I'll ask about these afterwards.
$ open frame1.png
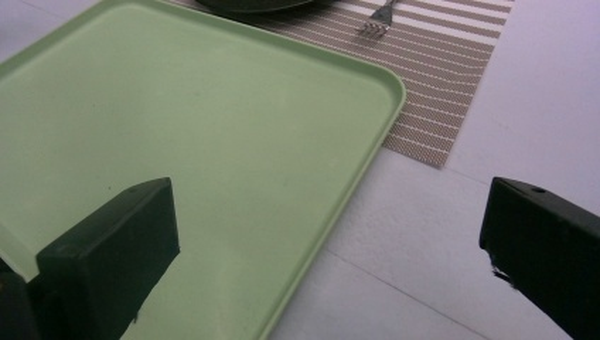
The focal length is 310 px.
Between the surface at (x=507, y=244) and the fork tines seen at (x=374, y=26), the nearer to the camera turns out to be the surface at (x=507, y=244).
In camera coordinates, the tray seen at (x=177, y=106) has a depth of 269 mm.
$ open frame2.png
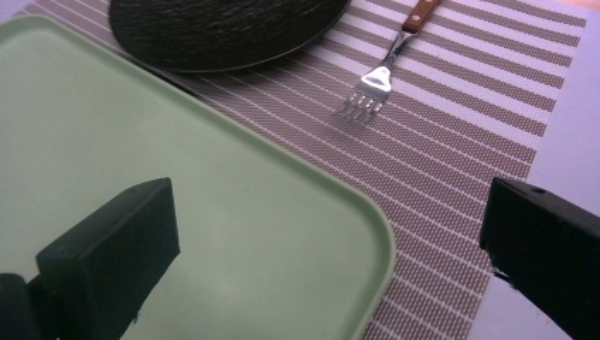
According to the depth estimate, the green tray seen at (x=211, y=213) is 183 mm from the camera.
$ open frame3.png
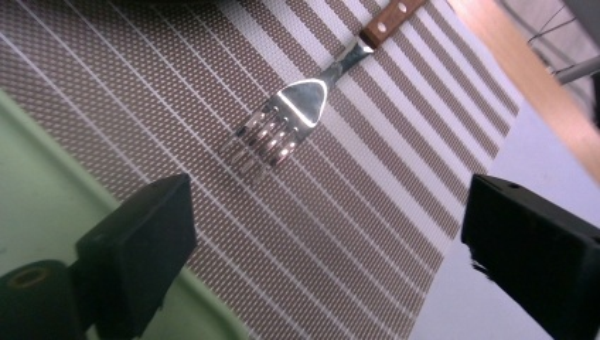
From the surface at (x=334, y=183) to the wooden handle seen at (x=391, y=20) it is 100 mm.
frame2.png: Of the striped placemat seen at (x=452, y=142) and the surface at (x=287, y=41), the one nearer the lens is the striped placemat seen at (x=452, y=142).
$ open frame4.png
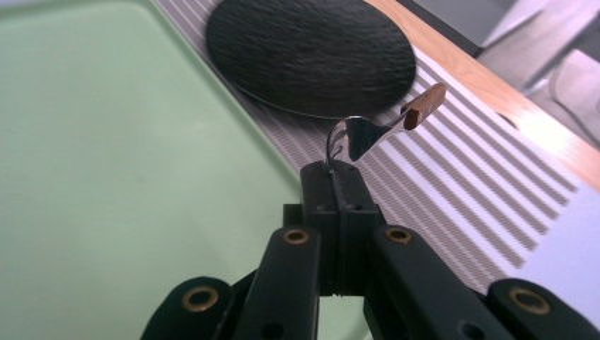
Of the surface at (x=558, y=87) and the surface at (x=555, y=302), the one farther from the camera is the surface at (x=558, y=87).
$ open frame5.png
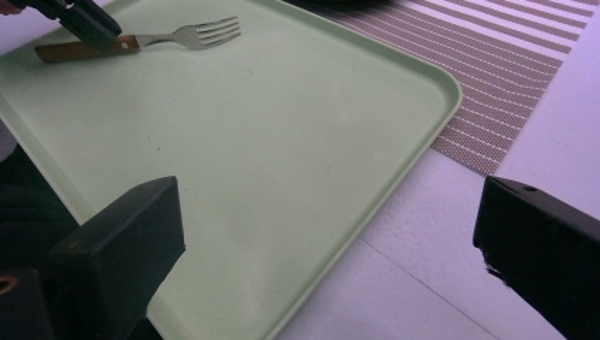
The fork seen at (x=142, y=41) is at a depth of 314 mm.
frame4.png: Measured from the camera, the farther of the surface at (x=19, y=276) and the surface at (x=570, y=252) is the surface at (x=570, y=252).
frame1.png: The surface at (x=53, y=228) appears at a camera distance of 214 mm.
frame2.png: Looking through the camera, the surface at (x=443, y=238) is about 168 mm away.
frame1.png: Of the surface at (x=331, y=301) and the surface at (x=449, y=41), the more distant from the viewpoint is the surface at (x=449, y=41).
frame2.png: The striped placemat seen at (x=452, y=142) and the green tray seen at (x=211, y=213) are 156 mm apart.
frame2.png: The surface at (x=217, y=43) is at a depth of 239 mm.
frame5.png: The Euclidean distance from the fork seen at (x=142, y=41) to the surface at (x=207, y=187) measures 199 mm.
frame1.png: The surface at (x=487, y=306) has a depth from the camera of 166 mm.
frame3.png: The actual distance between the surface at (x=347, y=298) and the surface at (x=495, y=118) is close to 161 mm.
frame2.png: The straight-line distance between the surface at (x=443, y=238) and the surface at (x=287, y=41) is 170 mm.
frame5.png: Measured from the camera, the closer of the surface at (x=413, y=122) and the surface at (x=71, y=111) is the surface at (x=413, y=122).
